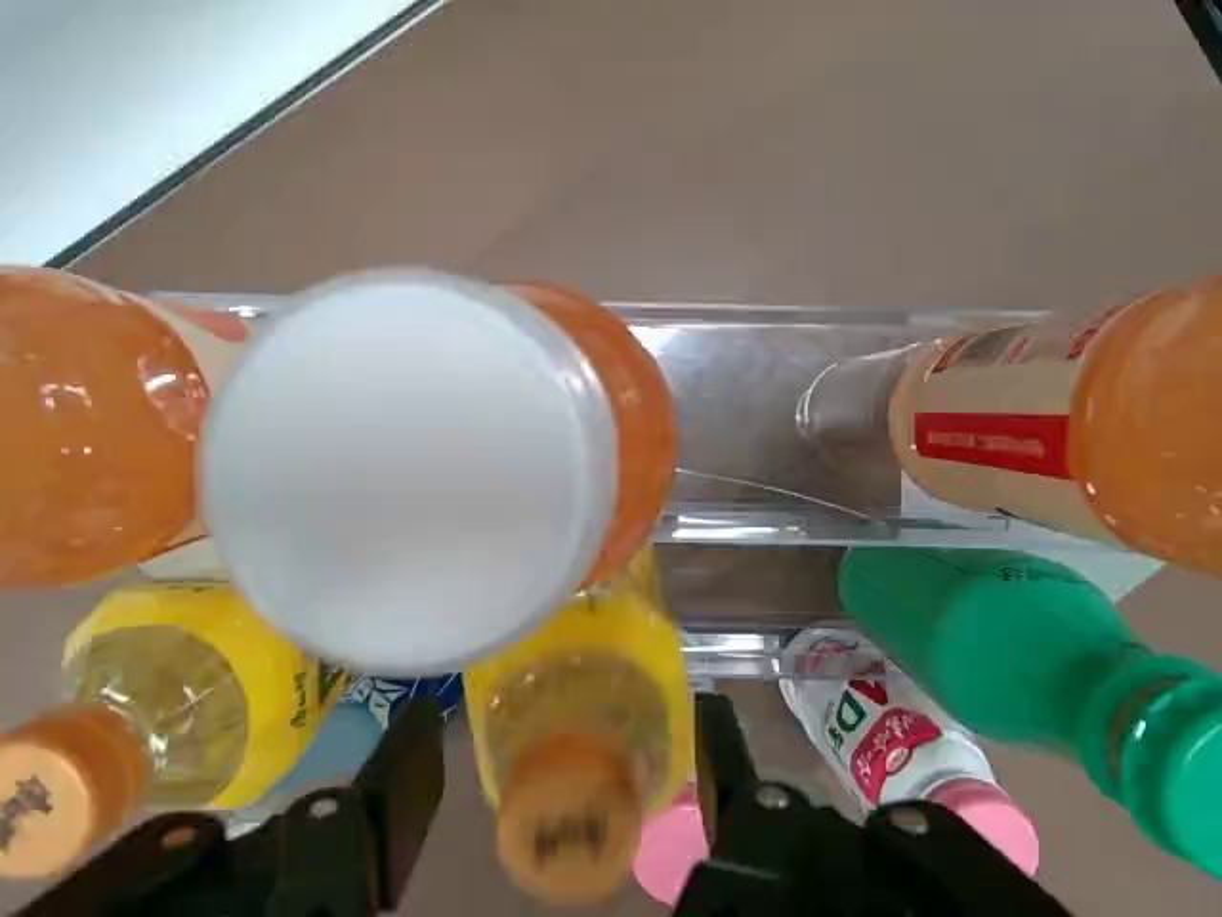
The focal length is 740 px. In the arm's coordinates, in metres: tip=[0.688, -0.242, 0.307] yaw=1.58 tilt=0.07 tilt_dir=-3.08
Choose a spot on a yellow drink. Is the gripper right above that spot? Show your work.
Yellow drink: at (571, 719)
Spot straight below the gripper: (573, 720)
Gap right in the picture ≈ 0.001 m
Gap up in the picture ≈ 0.005 m
Picture right, in the arm's axes = (cos(yaw), sin(yaw)) = (cos(1.58), sin(1.58)) = (-0.009, 1.000)
Picture up, in the arm's axes = (-sin(yaw), cos(yaw)) = (-1.000, -0.009)
Move = gap right * picture right + gap up * picture up = 0.001 * (-0.009, 1.000) + 0.005 * (-1.000, -0.009) = (-0.005, 0.001) m
Target = tip + move = (0.688, -0.242) + (-0.005, 0.001) = (0.683, -0.241) m
Distance to move = sqrt((-0.005)^2 + 0.001^2) = 0.005 m
Lined up (within 0.02 m)? 0.005 < 0.02, so yes
